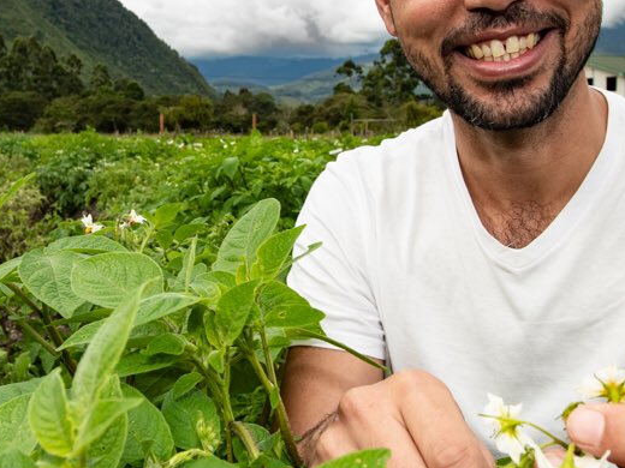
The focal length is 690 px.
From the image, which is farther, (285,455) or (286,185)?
(286,185)

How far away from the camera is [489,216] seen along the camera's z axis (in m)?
1.77

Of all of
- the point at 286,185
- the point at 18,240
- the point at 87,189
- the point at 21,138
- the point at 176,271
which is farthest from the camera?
the point at 21,138

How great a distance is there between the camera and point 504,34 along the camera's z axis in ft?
5.38

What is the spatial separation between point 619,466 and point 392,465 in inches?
8.8

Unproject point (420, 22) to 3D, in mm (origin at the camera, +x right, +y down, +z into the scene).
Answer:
(265, -529, 1701)

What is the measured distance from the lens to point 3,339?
2.30m

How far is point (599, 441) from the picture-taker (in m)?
0.64

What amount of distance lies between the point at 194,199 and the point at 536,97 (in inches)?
148

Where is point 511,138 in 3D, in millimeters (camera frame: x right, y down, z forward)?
(477, -235, 1691)

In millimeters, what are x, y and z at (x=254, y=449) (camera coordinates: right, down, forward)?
(-62, 221, 726)

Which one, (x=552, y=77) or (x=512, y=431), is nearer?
(x=512, y=431)

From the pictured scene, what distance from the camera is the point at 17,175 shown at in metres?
10.4

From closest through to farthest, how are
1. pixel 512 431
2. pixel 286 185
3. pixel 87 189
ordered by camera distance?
1. pixel 512 431
2. pixel 286 185
3. pixel 87 189

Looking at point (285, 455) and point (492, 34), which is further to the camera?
point (492, 34)

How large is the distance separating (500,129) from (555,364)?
555 mm

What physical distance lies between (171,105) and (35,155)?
37.7 meters

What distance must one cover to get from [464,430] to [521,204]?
108 cm

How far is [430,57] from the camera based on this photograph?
1.74 m

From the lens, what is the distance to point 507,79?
164cm

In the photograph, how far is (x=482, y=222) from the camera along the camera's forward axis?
174cm

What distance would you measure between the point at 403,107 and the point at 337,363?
38.2 m

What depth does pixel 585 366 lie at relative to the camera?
160 cm
